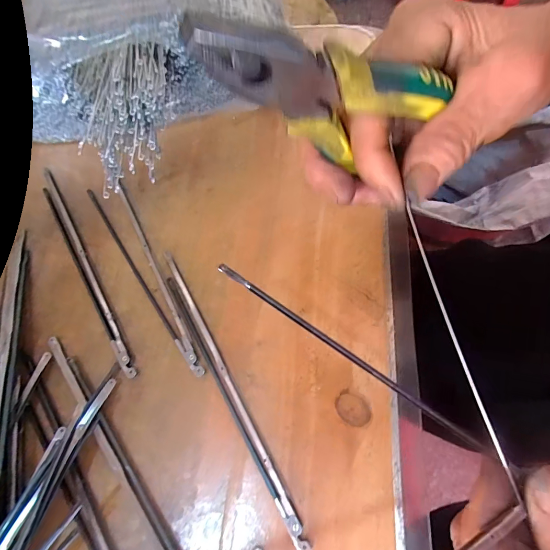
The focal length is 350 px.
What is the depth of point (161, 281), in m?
0.24
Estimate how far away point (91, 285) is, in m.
0.24
